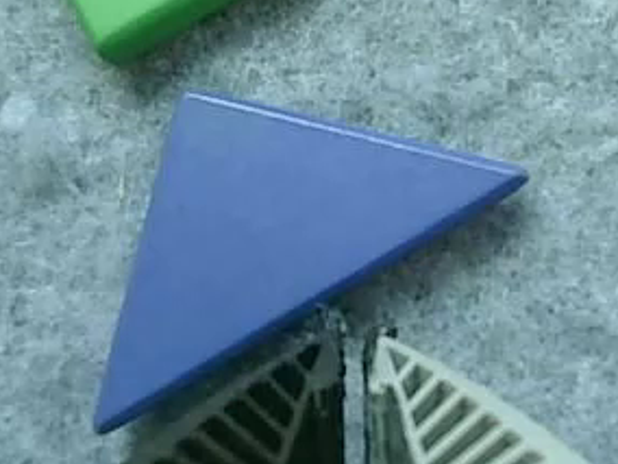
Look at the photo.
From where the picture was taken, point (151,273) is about 0.13 m away.
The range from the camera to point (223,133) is 0.13 m.
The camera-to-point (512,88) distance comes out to 0.13 m.
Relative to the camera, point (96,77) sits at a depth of 0.14 m.
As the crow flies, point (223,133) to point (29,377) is 0.04 m.
